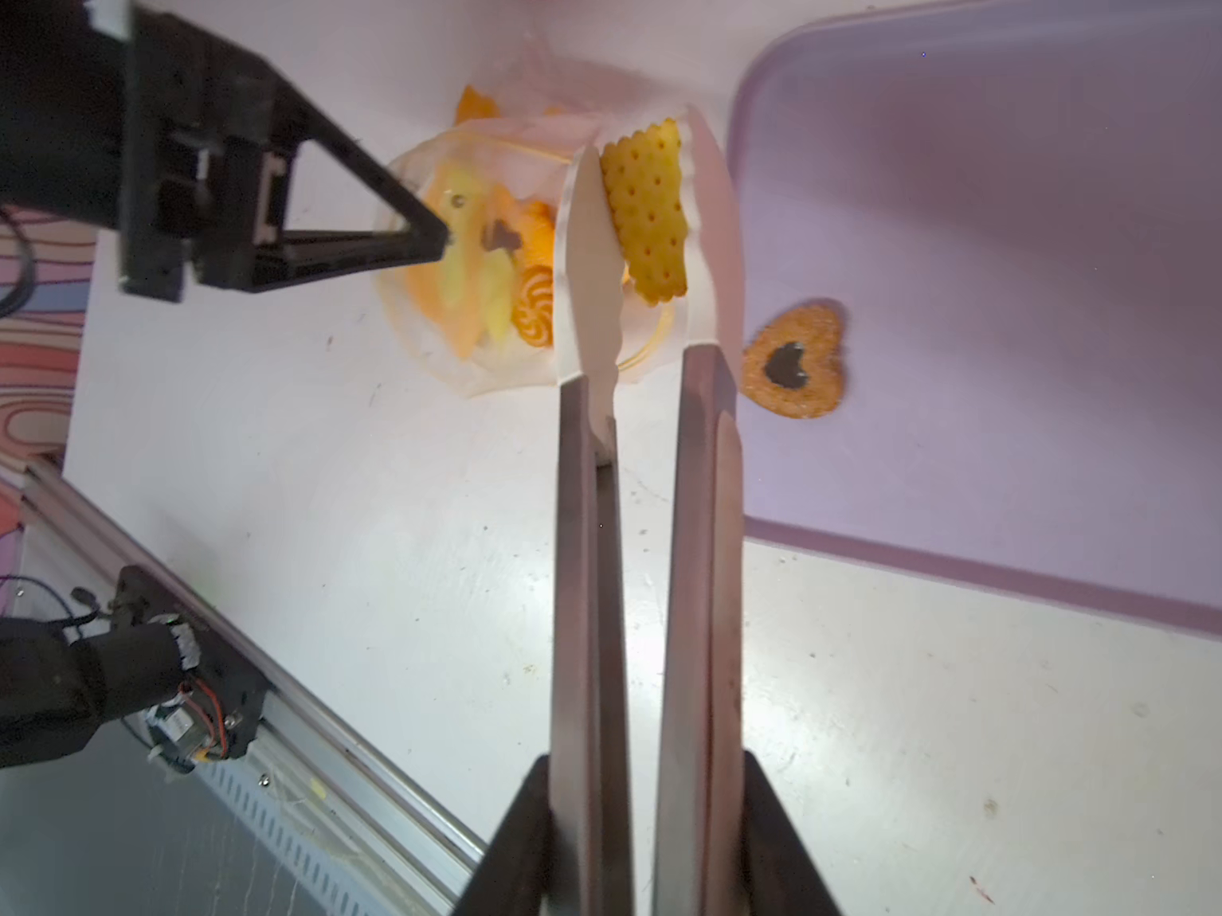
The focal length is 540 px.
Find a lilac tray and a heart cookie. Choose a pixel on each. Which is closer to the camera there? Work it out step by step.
Lilac tray: at (1108, 210), depth ≈ 21.9 cm
Heart cookie: at (795, 383), depth ≈ 25.9 cm
Compare the depths: 21.9 < 25.9
Closer: lilac tray
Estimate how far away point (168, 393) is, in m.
0.457
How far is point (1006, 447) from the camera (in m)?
0.234
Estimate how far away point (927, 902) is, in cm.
25.1
